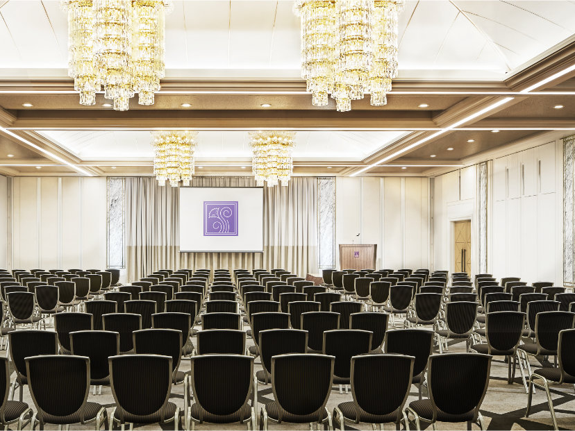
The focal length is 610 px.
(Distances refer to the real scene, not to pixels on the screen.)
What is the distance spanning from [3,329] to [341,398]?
4.17 m

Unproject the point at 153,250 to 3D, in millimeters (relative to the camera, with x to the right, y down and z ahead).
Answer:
(-4581, 1207, 20324)

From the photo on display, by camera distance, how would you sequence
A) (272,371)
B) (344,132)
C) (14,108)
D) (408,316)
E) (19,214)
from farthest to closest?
1. (19,214)
2. (344,132)
3. (14,108)
4. (408,316)
5. (272,371)

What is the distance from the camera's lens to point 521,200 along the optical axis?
51.0 feet

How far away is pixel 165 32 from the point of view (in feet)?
26.9

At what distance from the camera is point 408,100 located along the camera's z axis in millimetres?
10253

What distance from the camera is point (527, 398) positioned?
20.2 feet

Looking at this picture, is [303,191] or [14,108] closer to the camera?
[14,108]

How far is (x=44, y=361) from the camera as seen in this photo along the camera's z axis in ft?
12.0

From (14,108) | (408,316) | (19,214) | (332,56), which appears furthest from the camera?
(19,214)

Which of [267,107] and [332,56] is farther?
[267,107]

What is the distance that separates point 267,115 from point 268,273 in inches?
156

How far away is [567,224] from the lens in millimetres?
13483

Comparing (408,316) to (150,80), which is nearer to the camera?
(150,80)

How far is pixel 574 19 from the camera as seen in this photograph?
25.0ft

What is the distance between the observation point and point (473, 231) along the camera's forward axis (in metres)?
18.2

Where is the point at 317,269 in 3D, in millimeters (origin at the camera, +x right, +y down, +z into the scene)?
(982, 1866, 21156)

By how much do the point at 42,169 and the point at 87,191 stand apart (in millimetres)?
1812

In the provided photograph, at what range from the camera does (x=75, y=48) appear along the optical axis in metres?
5.89

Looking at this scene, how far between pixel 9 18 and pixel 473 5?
19.6 feet

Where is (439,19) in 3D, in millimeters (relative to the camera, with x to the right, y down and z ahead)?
(1993, -2599, 8299)

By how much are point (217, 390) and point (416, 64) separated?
22.1 ft

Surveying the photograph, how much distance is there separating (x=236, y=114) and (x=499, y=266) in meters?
8.94
